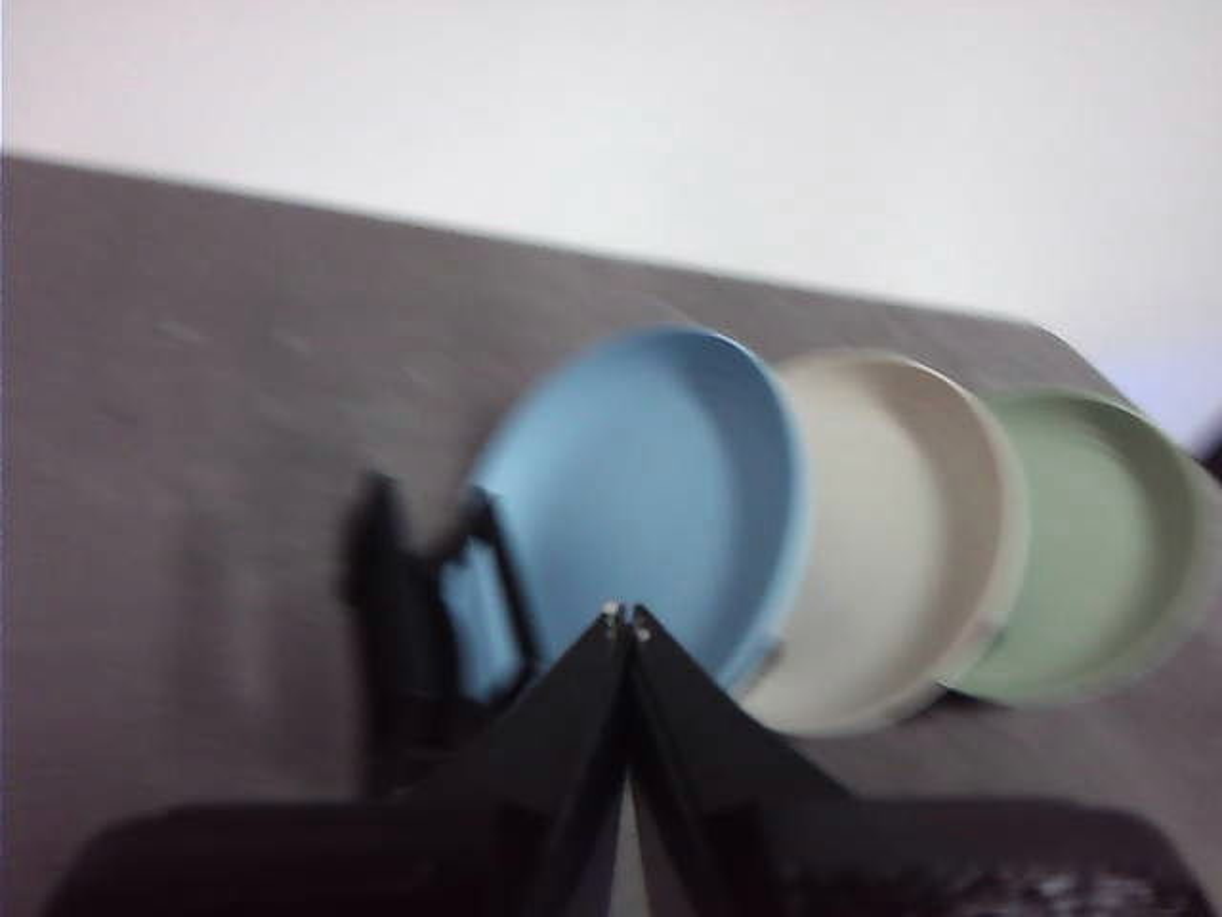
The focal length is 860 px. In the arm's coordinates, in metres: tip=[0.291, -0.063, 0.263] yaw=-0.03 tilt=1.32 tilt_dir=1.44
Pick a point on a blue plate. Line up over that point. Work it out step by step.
Blue plate: pixel (642, 478)
Where the gripper would land: below the picture
Offset right in the picture ≈ 0.059 m
Offset up in the picture ≈ 0.235 m
Picture right, in the arm's axes = (cos(yaw), sin(yaw)) = (cos(-0.03), sin(-0.03)) = (1.000, -0.030)
Picture up, in the arm's axes = (-sin(yaw), cos(yaw)) = (0.030, 1.000)
Move = offset right × picture right + offset up × picture up = 0.059 × (1.000, -0.030) + 0.235 × (0.030, 1.000) = (0.066, 0.233) m
Goal = tip + move = (0.291, -0.063) + (0.066, 0.233) = (0.357, 0.170) m
Length of the move = √(0.066² + 0.233²) = 0.242 m
Lined up before the move (within 0.02 m)? 0.242 ≥ 0.02, so no
